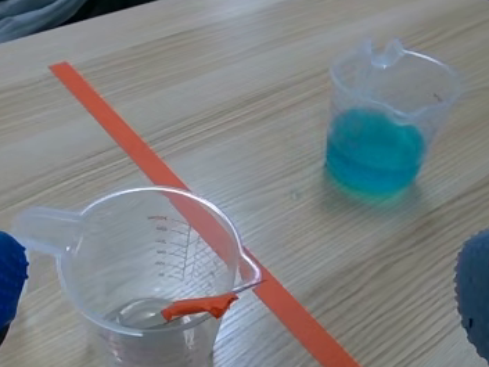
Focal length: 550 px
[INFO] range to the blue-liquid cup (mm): 448
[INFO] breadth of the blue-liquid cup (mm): 81
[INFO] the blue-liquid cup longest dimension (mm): 117
